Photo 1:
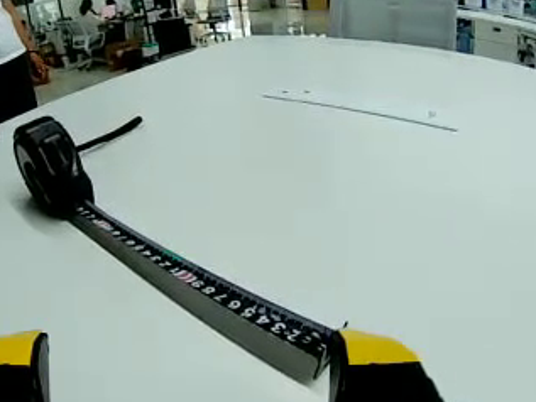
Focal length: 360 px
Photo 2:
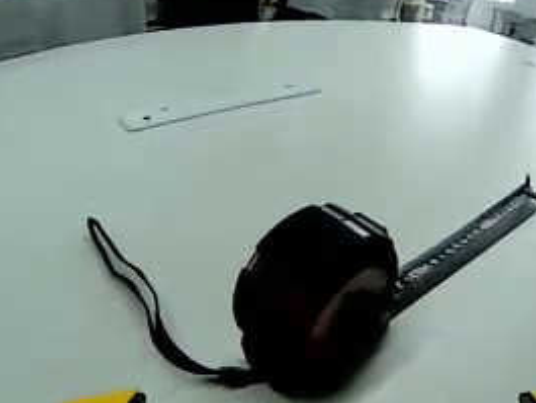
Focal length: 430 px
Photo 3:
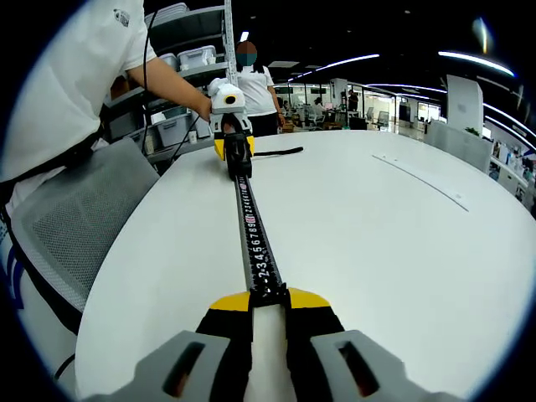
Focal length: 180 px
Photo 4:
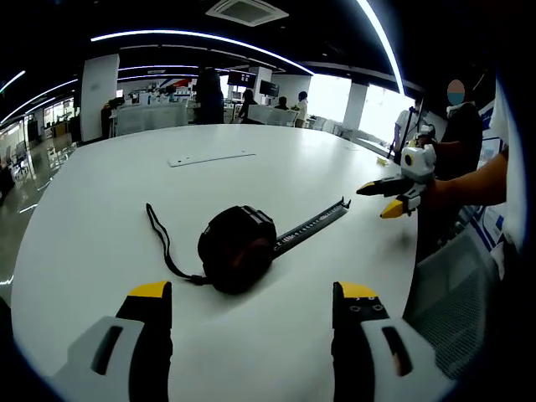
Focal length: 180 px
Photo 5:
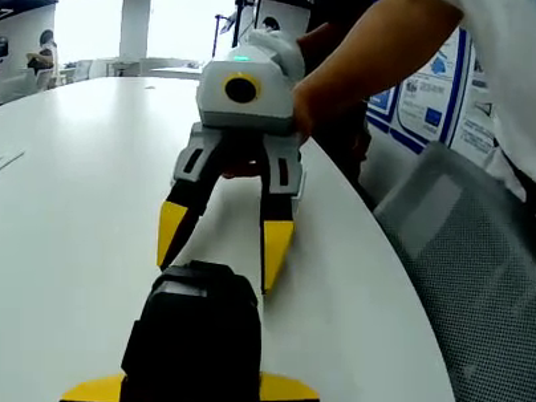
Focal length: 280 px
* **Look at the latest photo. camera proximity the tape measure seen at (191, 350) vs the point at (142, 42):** The tape measure seen at (191, 350)
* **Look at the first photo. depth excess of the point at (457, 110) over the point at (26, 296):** 0.26 m
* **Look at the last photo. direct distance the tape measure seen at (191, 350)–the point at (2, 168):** 0.44 m
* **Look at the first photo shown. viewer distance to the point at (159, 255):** 0.23 m
